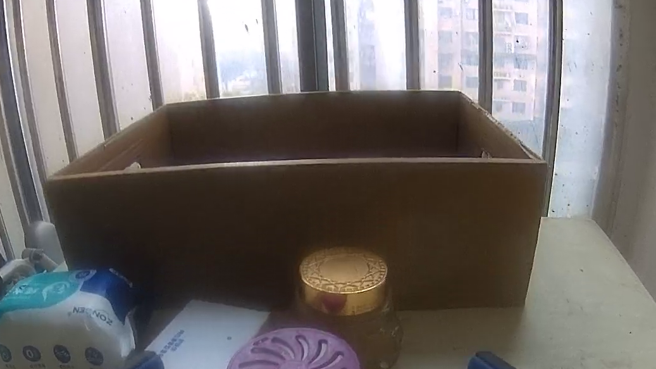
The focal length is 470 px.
- To increase the gap between the gold lid at x=343, y=280 and the wipes pack at x=58, y=323 by moving only the gold lid at x=343, y=280, do I sweep it left or right in the image?
- right
- Poking the gold lid at x=343, y=280 so it drifts away from the wipes pack at x=58, y=323: right or left side, as the camera sees it?
- left
